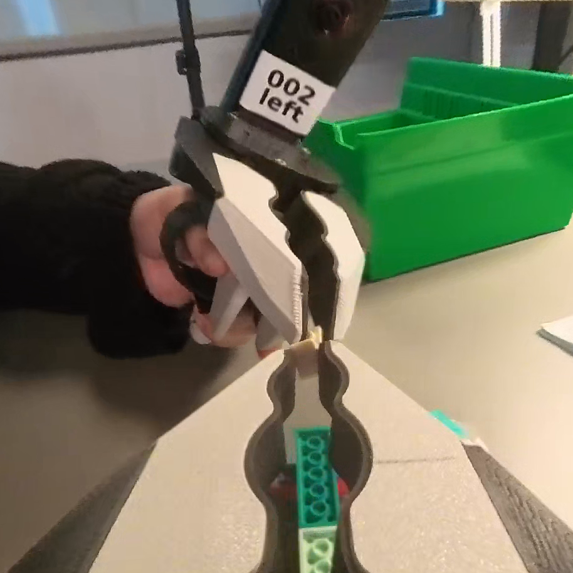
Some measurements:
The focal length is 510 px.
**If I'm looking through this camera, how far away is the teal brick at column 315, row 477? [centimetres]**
19.0 cm.

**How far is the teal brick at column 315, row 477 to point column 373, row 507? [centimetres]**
12.2 cm.

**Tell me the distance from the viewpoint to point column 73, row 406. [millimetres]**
281 mm.

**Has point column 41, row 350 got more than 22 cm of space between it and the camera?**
Yes.

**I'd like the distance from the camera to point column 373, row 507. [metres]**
0.076 m.

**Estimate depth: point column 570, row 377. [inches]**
10.1 in.

